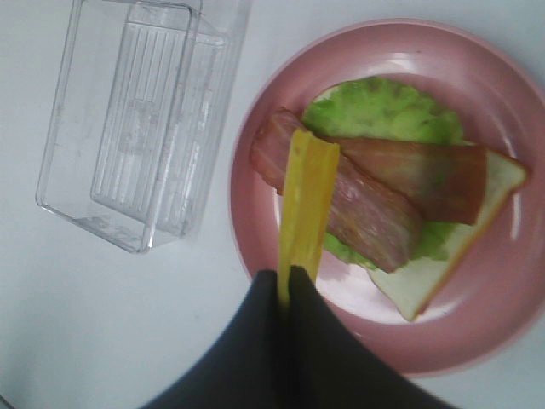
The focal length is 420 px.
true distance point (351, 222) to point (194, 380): 197 mm.
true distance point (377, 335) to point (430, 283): 52 mm.
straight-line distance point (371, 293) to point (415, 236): 61 mm.
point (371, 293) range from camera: 281 mm.
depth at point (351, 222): 256 mm.
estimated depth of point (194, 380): 69 mm.
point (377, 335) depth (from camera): 273 mm.
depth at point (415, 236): 240 mm.
